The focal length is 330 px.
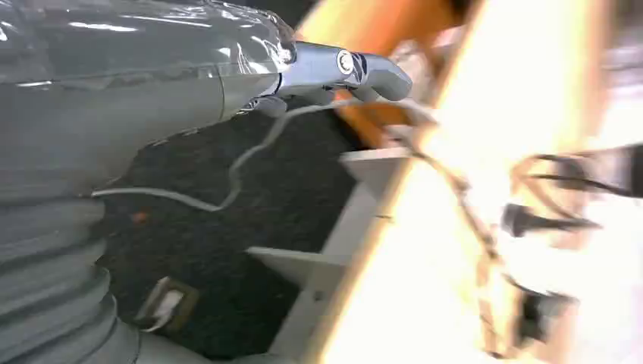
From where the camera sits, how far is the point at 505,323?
474 mm

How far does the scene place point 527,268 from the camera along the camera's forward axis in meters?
0.450

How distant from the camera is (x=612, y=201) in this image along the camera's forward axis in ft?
2.370

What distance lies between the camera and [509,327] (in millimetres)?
481

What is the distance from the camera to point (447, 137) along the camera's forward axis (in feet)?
1.147

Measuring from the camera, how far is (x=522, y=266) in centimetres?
45.0
